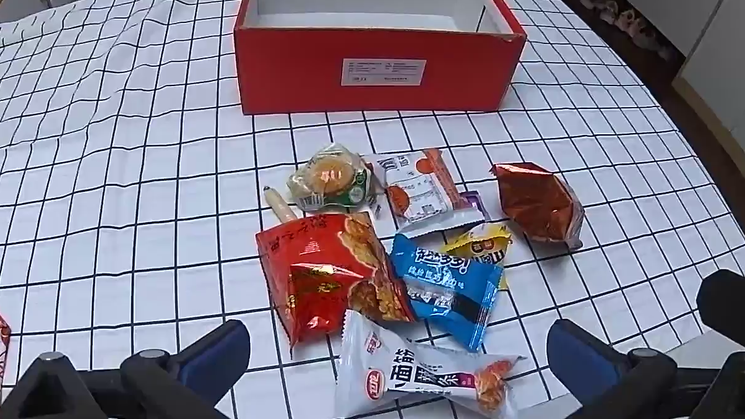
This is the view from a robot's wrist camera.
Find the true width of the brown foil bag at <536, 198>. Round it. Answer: 0.05 m
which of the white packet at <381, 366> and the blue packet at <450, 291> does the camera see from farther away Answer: the blue packet
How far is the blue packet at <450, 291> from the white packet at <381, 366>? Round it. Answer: 0.08 m
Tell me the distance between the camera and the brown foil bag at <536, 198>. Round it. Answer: 0.38 m
